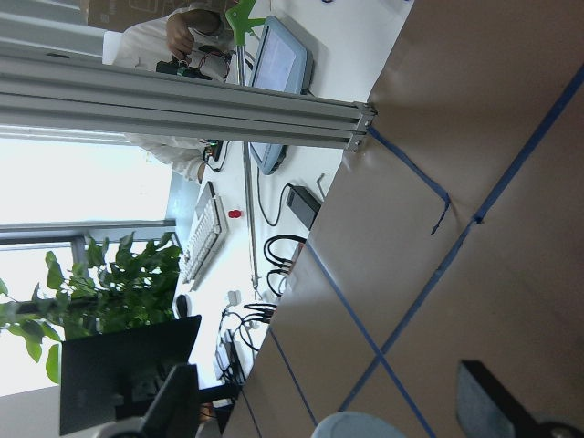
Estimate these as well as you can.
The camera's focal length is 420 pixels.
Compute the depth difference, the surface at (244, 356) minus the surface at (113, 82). 75.4 centimeters
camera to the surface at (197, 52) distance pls 130.2 centimeters
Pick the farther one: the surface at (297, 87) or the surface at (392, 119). The surface at (297, 87)
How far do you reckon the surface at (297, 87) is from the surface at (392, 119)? 33.5 centimeters
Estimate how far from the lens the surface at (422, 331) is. 53.3 centimeters
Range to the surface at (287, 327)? 81.8 centimeters
